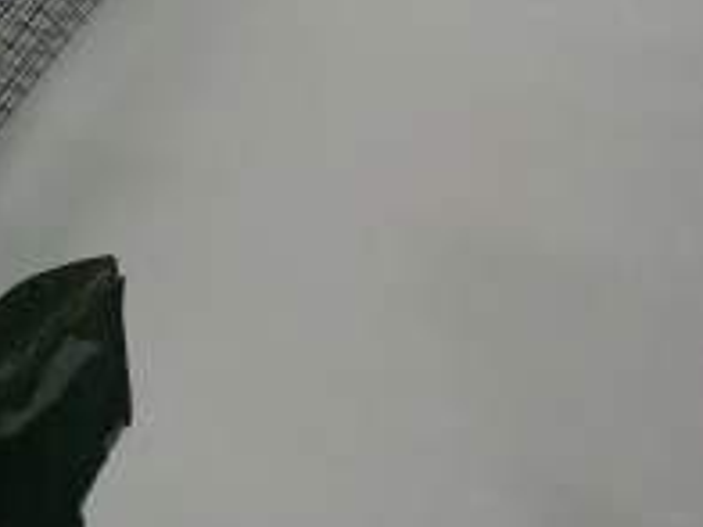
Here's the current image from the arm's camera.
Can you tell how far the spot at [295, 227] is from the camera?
27.5 cm.
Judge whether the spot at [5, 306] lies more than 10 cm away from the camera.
No.
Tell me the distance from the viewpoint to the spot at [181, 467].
24.9 cm.
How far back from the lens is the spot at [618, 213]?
21.8 cm.
